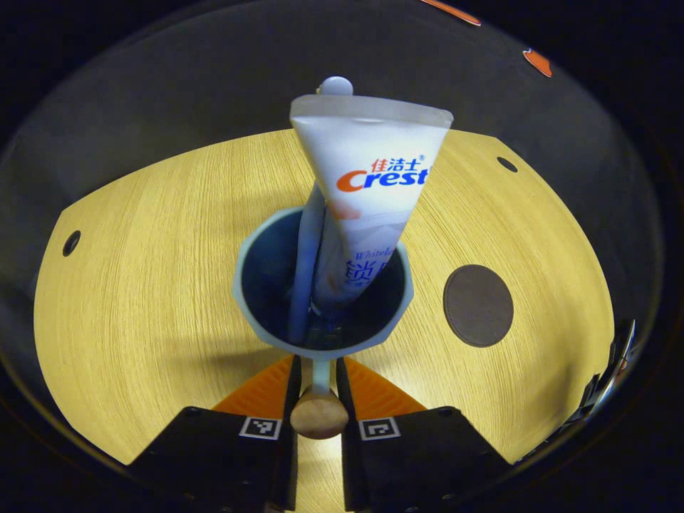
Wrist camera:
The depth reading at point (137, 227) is 0.234 m.
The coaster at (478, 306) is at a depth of 0.221 m.
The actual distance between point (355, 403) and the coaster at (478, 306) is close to 0.202 m.
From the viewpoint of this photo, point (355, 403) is 0.084 m away.
